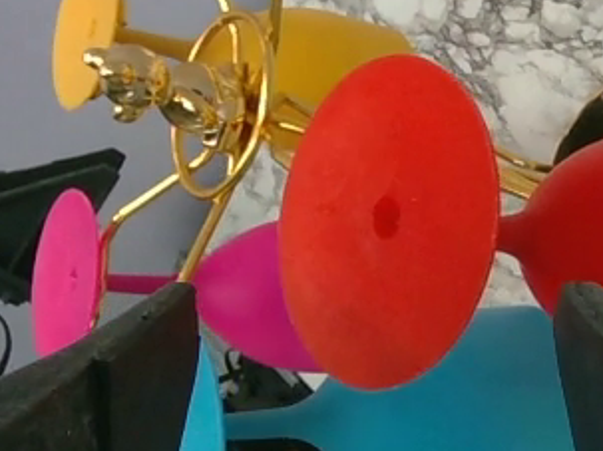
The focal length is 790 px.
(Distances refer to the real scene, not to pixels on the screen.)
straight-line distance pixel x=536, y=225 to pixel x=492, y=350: 94 millimetres
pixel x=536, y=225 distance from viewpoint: 213 millimetres
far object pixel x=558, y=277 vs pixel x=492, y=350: pixel x=492, y=350
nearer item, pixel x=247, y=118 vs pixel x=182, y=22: pixel x=247, y=118
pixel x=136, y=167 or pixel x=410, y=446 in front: pixel x=410, y=446
